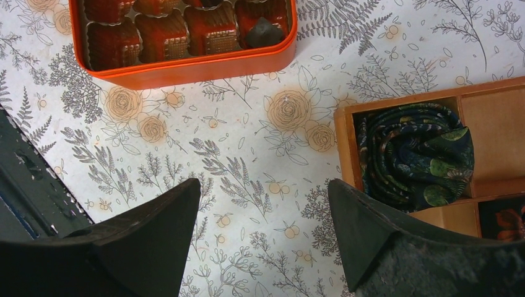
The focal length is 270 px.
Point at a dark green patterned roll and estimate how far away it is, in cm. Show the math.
Position in the image: (414, 139)
Edge pixels: (408, 104), (424, 208)
Size in the image = sqrt((424 - 408)**2 + (208 - 104)**2) = 105 px
Real size ~ 8.0 cm
Depth = focal length * real size / size in the image = 270 * 8.0 / 105 = 20.6 cm
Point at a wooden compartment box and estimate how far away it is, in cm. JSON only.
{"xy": [487, 104], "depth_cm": 24.6}
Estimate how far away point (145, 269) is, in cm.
8.4
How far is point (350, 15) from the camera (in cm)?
25.7
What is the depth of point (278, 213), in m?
0.269
